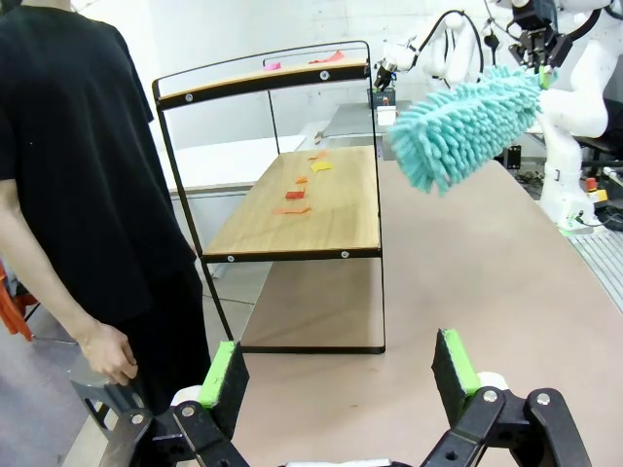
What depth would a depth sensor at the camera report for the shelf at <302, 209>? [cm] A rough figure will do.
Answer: 46
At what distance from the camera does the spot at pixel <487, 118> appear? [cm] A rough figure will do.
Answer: 36
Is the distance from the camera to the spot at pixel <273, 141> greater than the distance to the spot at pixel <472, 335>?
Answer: Yep.
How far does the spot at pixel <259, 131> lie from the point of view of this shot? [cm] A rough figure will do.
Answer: 294
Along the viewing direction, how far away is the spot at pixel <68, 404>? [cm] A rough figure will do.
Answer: 130
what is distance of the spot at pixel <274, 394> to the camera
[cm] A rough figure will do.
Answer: 39
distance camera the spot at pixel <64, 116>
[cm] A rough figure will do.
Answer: 42
